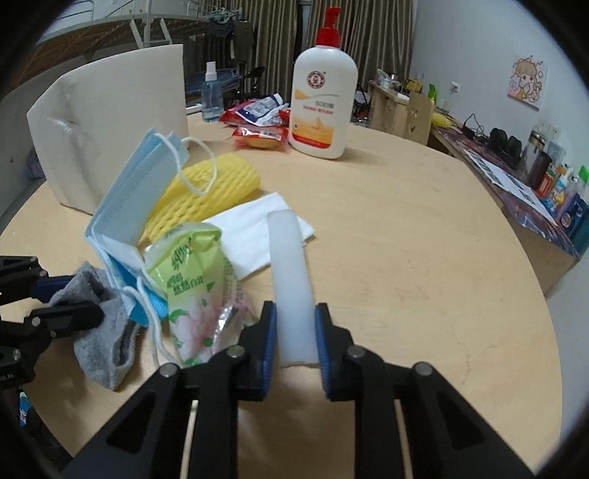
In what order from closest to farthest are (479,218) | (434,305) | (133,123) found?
1. (434,305)
2. (133,123)
3. (479,218)

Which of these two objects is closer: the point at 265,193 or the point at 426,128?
the point at 265,193

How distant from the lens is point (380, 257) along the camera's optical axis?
0.170 m

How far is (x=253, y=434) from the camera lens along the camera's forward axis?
8.4cm

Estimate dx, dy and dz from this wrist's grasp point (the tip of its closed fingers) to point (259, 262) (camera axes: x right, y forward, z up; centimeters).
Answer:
(-2.4, 2.0, 2.9)

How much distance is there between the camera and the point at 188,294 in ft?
0.299

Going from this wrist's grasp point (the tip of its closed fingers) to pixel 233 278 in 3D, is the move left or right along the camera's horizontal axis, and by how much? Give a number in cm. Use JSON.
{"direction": "left", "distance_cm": 3.4}

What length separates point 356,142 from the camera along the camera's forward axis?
337 millimetres

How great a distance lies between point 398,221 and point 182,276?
0.630ft

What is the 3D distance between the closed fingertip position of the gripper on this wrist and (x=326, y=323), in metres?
0.032

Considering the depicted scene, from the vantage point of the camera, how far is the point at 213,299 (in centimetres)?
10.1

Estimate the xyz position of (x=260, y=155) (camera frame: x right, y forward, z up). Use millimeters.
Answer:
(-44, 270, 122)

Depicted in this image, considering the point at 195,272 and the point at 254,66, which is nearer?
the point at 195,272

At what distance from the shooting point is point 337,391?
66 millimetres

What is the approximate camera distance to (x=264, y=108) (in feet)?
1.078

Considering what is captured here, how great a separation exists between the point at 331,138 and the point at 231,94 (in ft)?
11.435

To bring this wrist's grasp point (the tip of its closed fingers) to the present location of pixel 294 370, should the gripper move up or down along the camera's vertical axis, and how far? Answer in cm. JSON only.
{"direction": "down", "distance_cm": 2.8}

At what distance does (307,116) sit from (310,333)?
0.240m

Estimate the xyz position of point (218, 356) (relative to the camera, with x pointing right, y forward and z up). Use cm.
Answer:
(-2.8, 7.4, -3.9)

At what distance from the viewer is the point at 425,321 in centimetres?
13.4

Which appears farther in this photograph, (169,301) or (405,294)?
(405,294)

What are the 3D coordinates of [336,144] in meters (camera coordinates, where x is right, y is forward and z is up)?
(0.051, 0.255, 0.132)

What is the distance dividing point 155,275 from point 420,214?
9.56 inches

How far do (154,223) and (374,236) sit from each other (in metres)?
0.178

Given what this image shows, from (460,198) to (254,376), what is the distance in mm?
342

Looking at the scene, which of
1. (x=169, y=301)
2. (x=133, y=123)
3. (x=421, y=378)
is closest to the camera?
(x=421, y=378)

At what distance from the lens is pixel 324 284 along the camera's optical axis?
0.489ft
